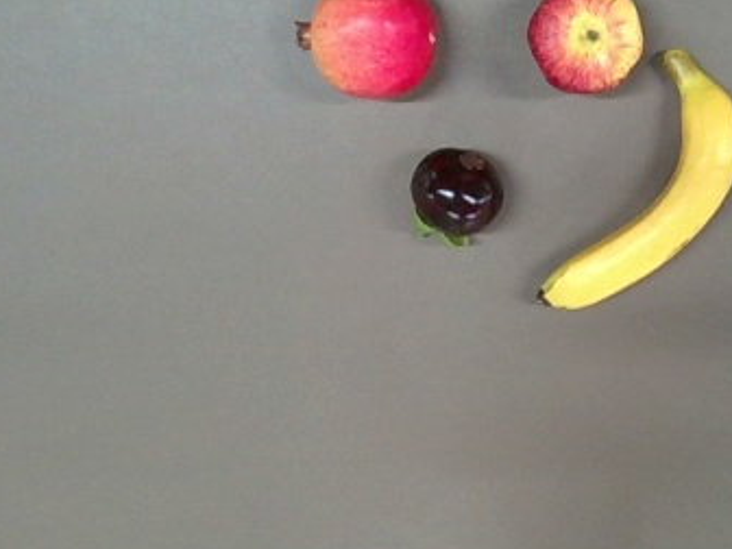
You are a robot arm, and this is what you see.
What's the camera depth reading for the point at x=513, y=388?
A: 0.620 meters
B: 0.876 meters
A
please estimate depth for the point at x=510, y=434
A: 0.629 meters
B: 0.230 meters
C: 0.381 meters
A
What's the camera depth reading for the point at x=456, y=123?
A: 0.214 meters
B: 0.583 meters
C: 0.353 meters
B
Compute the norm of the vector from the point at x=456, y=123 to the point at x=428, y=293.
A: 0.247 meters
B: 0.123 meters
B
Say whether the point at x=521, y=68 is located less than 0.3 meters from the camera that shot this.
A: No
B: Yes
A
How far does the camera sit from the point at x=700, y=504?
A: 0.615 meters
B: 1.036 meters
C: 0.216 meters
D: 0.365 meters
A
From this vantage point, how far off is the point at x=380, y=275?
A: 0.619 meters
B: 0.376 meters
A
